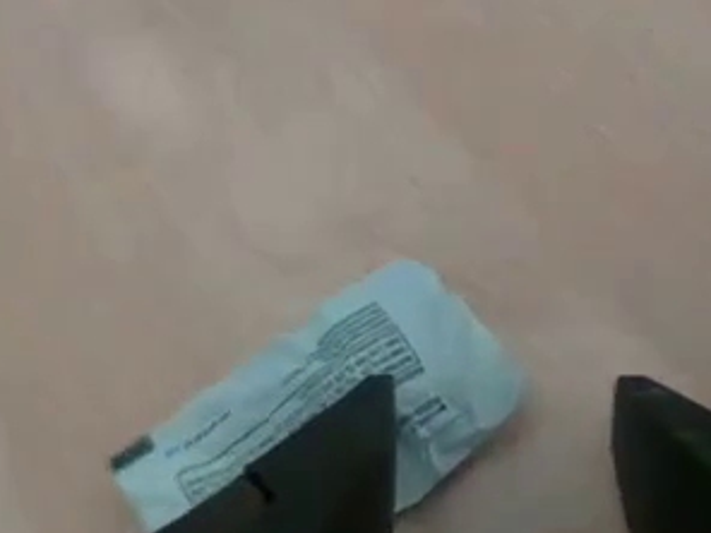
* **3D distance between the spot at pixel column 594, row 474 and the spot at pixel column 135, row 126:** 10.5 cm
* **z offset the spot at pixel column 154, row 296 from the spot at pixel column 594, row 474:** 3.3 cm
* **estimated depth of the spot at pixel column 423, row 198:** 12.7 cm
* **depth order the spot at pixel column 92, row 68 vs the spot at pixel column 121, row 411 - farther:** the spot at pixel column 92, row 68
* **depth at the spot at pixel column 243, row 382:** 11.6 cm
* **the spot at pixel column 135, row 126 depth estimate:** 15.2 cm
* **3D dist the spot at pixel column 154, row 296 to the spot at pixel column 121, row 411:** 2.0 cm
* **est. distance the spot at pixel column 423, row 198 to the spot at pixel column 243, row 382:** 4.1 cm
